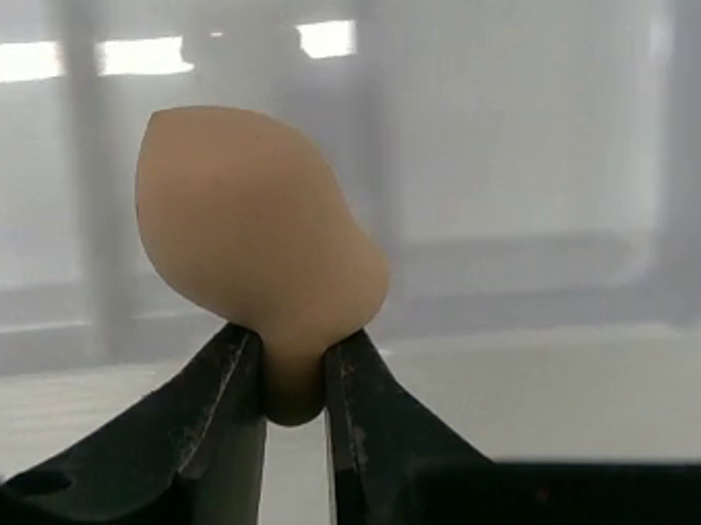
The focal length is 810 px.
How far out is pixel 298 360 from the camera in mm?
128

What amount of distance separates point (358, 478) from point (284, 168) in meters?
0.060

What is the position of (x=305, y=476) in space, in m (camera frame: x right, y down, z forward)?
(-0.015, 0.068, 0.260)

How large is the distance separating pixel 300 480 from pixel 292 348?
143 mm

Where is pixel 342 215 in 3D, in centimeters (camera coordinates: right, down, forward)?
(-0.1, -0.7, 13.0)

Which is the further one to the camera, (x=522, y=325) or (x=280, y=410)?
(x=522, y=325)

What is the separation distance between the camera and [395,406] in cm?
9.7

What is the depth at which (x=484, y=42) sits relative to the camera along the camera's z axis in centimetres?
23.2

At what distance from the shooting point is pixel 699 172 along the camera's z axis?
235 millimetres

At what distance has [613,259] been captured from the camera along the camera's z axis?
0.833 feet

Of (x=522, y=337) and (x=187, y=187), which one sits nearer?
(x=187, y=187)

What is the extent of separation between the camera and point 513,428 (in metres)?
0.265

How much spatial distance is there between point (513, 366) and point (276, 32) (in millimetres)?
127

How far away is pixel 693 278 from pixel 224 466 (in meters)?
0.188

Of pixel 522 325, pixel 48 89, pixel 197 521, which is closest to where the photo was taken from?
pixel 197 521

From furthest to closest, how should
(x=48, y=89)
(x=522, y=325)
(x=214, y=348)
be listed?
(x=522, y=325), (x=48, y=89), (x=214, y=348)

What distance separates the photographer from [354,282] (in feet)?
0.425

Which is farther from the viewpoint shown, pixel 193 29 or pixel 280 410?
pixel 193 29

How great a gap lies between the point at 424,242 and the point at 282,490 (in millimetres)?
92

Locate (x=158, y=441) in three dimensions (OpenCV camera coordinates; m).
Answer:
(-0.020, 0.019, 0.086)

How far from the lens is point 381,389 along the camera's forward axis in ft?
0.339

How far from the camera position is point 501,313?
10.00 inches

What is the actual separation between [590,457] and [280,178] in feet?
0.625
